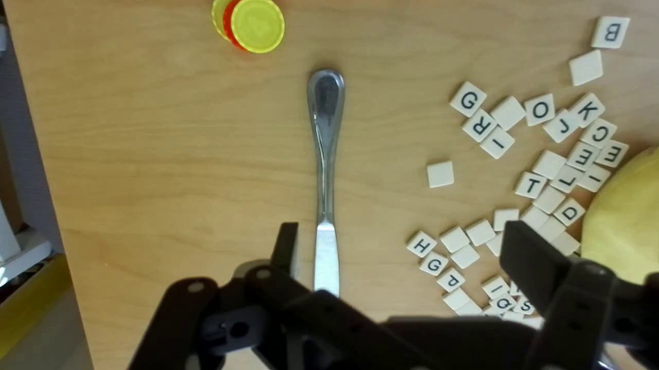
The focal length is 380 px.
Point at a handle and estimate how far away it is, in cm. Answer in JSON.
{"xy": [326, 88], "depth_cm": 25.6}
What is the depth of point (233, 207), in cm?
29.7
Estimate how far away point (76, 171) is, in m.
0.281
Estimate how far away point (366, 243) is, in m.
0.315
